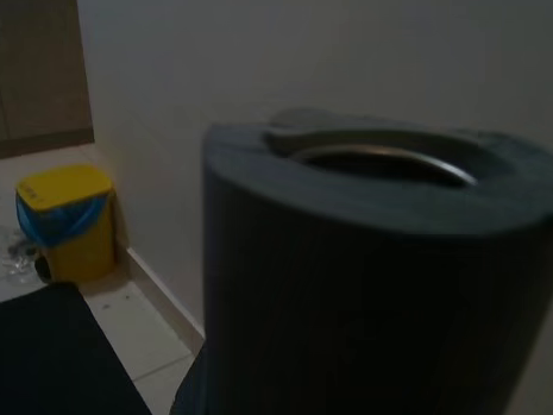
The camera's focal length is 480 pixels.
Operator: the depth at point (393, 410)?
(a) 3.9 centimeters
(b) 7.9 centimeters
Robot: (b)
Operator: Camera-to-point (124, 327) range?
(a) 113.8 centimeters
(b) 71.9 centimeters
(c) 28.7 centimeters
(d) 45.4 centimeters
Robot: (a)
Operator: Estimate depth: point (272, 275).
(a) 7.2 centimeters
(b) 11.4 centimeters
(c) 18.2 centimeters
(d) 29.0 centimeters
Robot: (a)
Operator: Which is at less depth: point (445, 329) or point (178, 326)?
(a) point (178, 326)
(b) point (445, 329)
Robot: (b)
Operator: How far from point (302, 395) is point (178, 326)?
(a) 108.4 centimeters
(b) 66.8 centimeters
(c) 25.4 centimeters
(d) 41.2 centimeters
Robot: (a)
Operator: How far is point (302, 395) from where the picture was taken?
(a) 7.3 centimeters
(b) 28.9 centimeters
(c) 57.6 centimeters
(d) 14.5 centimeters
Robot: (a)
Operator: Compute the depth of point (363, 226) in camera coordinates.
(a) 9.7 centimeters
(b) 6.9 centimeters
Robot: (b)
